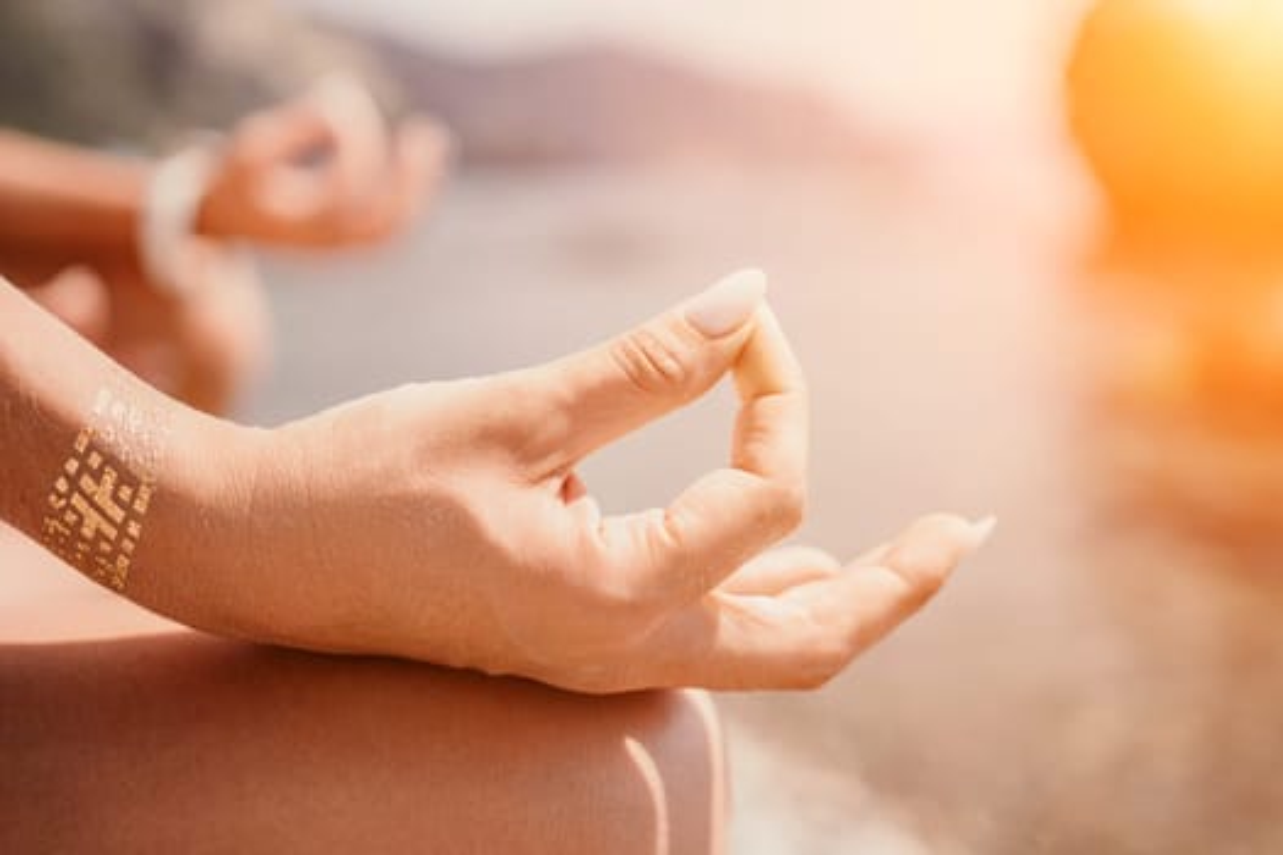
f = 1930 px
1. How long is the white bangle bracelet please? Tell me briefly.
Looks like 6.5 cm.
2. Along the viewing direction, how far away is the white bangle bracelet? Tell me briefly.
Its depth is about 88.7 cm.
